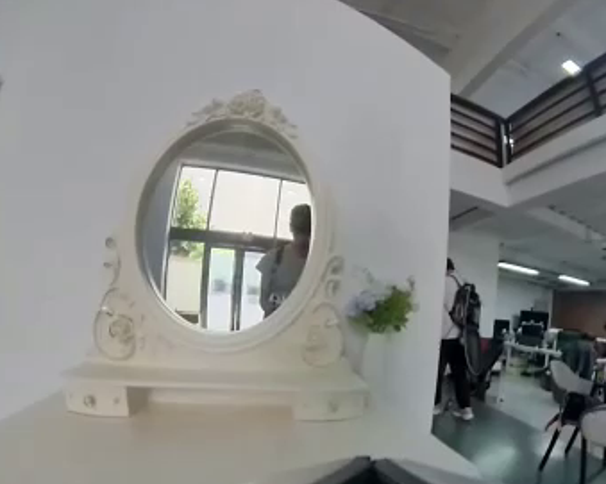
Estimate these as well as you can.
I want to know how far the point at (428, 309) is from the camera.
Estimated at 74.3 cm.

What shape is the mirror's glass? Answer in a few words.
Round, slightly oval

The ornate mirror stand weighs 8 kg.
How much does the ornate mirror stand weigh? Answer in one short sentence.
The ornate mirror stand weighs 8 kg.

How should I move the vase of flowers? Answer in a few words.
Gently, keeping it upright

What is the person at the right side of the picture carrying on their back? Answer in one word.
Backpack

